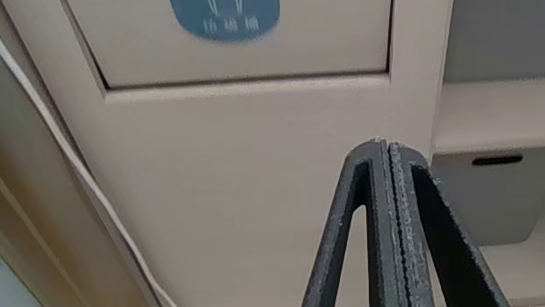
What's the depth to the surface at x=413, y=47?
56.4 cm
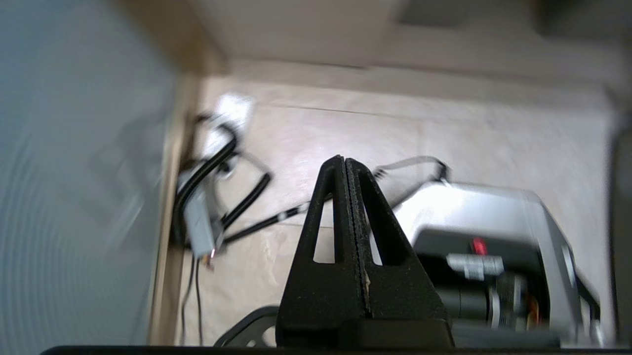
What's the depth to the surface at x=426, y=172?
90.9 cm
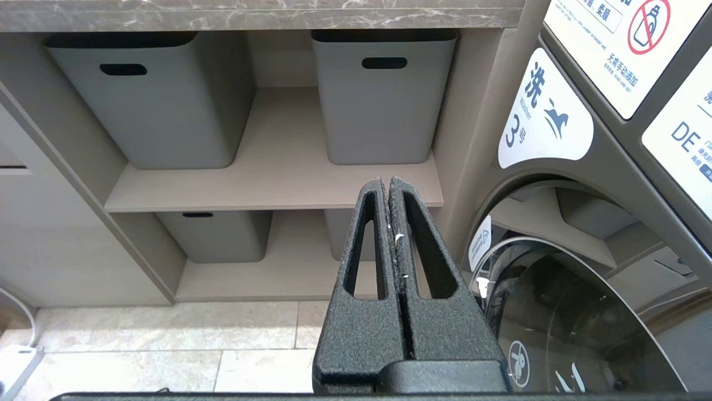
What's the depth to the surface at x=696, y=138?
20.0 cm
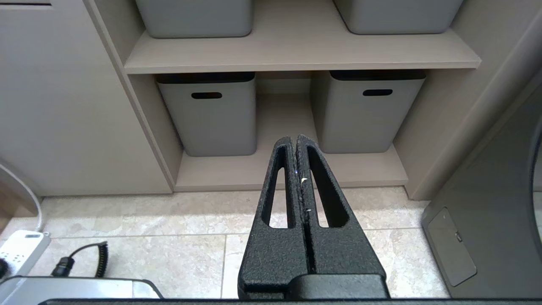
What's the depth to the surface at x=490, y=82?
52.8 cm
